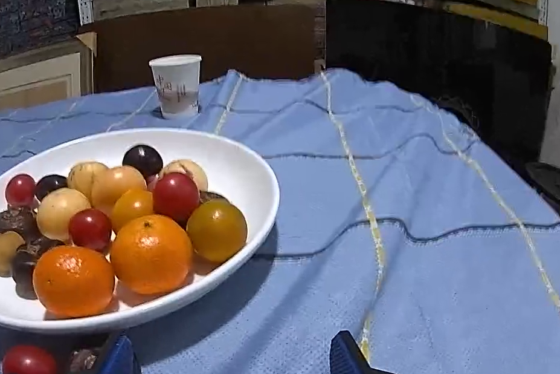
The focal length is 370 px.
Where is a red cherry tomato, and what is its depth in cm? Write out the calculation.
Position in the image: (174, 192)
Edges: (154, 186), (199, 204)
Size in the image = √((199 − 154)² + (204 − 186)²) = 48 px
Actual size ≈ 3.0 cm
Depth = focal length × actual size ÷ size in the image = 370 × 3.0 ÷ 48 = 23.1 cm
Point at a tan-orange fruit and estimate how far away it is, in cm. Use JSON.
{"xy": [74, 282], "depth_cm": 17.5}
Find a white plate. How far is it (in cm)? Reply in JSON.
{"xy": [238, 173], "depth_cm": 30.2}
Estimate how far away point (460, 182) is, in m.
0.30
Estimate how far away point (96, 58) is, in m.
1.25
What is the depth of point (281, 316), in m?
0.20
